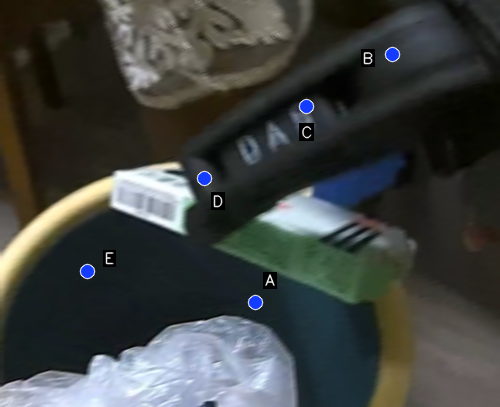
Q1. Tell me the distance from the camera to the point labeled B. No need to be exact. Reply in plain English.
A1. Its depth is about 9 cm.

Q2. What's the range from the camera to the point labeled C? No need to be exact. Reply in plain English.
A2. I'd estimate 11 cm.

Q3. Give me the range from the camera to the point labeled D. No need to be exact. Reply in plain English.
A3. About 12 cm from the camera.

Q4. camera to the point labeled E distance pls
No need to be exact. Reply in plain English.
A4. Roughly 32 cm.

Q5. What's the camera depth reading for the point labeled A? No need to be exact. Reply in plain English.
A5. Estimated at 38 cm.

